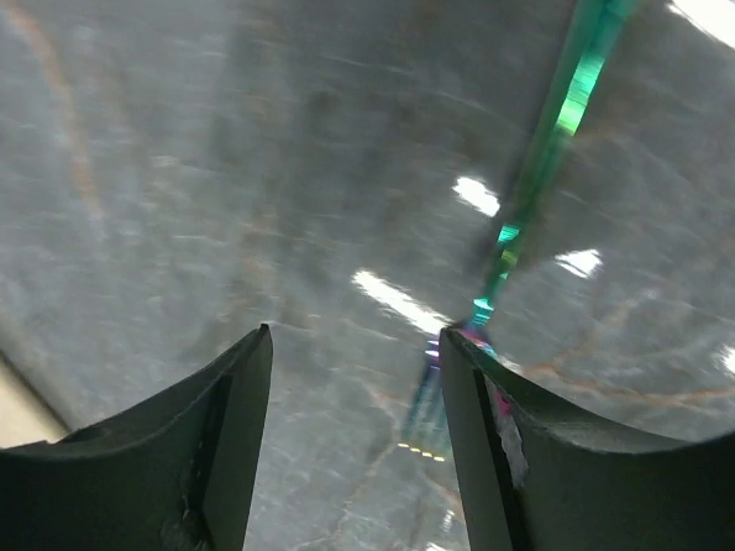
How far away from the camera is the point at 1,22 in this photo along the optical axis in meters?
0.174

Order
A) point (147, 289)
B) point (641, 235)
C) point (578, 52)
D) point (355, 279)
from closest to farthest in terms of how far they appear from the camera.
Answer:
point (578, 52)
point (641, 235)
point (355, 279)
point (147, 289)

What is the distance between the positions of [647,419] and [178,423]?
16.1 cm

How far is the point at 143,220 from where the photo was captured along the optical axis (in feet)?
0.685

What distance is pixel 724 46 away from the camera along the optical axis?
0.340ft

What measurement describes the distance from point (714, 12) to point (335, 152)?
100mm

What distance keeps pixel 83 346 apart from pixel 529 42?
305 millimetres

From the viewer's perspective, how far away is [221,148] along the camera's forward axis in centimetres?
17.0

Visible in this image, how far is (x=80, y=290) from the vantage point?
26.4cm

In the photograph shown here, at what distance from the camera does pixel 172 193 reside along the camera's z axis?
0.631ft

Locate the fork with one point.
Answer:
[549,172]

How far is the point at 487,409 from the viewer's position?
9.5 centimetres

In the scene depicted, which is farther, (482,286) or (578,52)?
(482,286)

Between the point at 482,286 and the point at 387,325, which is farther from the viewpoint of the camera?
the point at 387,325

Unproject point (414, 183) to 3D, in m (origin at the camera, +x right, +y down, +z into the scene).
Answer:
(0.015, -0.029, 0.151)

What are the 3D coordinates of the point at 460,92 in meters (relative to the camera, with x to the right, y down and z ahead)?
(0.025, -0.049, 0.130)

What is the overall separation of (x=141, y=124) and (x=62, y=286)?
5.54 inches

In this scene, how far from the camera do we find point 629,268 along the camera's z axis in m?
0.141
